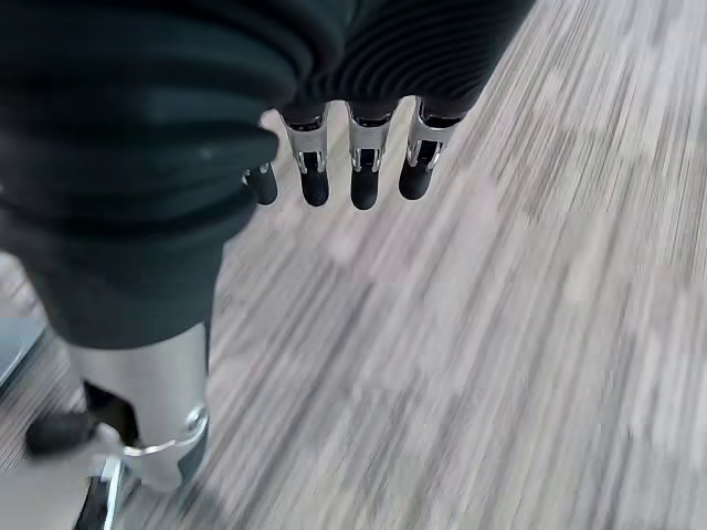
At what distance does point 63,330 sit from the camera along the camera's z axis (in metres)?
0.061

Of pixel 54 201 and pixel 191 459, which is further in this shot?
pixel 191 459

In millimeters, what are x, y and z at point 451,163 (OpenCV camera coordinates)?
(181, -185, 550)

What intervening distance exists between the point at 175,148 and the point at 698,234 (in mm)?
789

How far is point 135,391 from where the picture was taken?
7.0cm

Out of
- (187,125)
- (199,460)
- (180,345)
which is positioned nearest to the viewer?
(187,125)

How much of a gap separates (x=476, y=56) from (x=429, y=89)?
0.014m

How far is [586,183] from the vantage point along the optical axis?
0.557 meters

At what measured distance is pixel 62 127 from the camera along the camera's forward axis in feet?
0.129

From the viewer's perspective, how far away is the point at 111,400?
70mm

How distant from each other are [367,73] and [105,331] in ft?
0.233

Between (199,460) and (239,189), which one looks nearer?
(239,189)

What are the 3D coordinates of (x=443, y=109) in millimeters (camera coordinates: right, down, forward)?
(31, -49, 100)

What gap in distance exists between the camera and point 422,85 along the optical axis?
86 millimetres

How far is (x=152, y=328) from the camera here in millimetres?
63

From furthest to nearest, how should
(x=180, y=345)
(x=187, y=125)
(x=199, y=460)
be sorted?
(x=199, y=460) → (x=180, y=345) → (x=187, y=125)

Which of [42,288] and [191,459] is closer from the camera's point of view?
[42,288]

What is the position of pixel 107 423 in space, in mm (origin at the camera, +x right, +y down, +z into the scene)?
(-49, 30, 75)

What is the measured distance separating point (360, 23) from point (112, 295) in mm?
62

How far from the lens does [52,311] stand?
0.058 metres

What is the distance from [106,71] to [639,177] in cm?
75.7

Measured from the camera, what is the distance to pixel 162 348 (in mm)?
67
